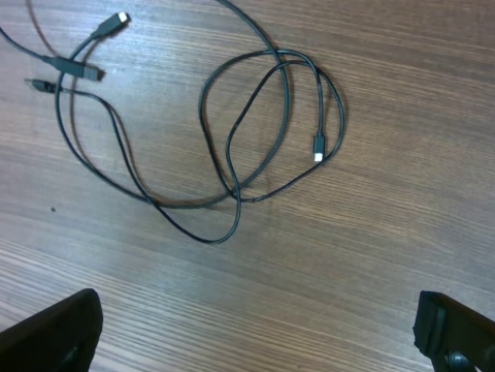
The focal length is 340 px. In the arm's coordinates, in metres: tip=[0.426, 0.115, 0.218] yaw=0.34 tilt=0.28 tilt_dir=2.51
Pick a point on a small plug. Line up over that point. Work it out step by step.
Small plug: pixel (319, 141)
Spot straight below the gripper: (303, 175)
Offset right in the picture ≈ 0.013 m
Offset up in the picture ≈ 0.034 m
Picture right, in the arm's axes = (cos(yaw), sin(yaw)) = (cos(0.34), sin(0.34)) = (0.943, 0.333)
Picture up, in the arm's axes = (-sin(yaw), cos(yaw)) = (-0.333, 0.943)
Move = offset right × picture right + offset up × picture up = 0.013 × (0.943, 0.333) + 0.034 × (-0.333, 0.943) = (0.001, 0.036) m
Target = tip + move = (0.426, 0.115) + (0.001, 0.036) = (0.427, 0.151) m
Length of the move = √(0.001² + 0.036²) = 0.036 m
Lined up to begin with (within 0.02 m)? 0.036 ≥ 0.02, so no
